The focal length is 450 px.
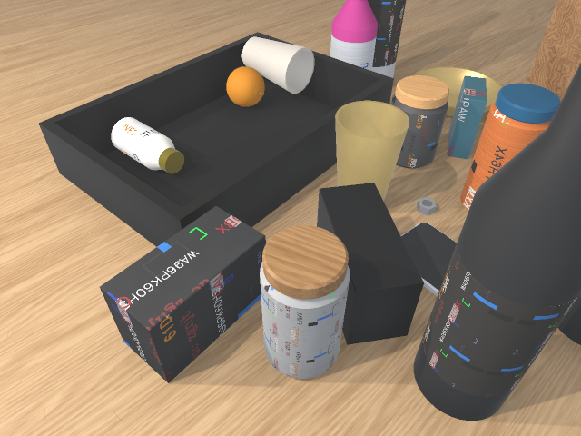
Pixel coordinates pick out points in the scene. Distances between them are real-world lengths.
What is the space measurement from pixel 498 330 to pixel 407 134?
13.20 inches

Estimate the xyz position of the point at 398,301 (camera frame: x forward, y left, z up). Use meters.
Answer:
(0.374, -0.089, -0.069)

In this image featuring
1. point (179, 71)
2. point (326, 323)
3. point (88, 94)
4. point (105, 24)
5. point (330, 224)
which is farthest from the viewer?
point (105, 24)

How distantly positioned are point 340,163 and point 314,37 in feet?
1.745

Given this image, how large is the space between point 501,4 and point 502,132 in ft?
2.665

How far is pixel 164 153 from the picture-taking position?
1.825 ft

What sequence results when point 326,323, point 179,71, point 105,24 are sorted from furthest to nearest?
point 105,24
point 179,71
point 326,323

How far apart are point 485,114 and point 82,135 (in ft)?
1.921

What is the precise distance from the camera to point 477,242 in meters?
0.262

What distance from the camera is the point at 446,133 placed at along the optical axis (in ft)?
2.190

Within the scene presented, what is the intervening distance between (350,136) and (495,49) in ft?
1.983

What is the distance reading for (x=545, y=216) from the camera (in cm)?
22.9

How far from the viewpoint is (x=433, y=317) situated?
337 mm

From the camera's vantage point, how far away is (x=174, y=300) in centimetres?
34.5

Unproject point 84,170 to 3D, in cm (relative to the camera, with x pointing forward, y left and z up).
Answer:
(51.9, 23.5, 5.5)

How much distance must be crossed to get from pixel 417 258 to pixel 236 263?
201mm

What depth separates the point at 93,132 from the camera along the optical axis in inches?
23.17

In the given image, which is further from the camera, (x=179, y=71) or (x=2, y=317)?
(x=179, y=71)

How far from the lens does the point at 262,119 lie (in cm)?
68.8

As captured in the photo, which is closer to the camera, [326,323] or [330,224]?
[326,323]

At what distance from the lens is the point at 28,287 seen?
45.4cm

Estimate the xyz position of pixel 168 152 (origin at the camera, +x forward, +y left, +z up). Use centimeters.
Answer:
(55.7, 15.0, 8.1)
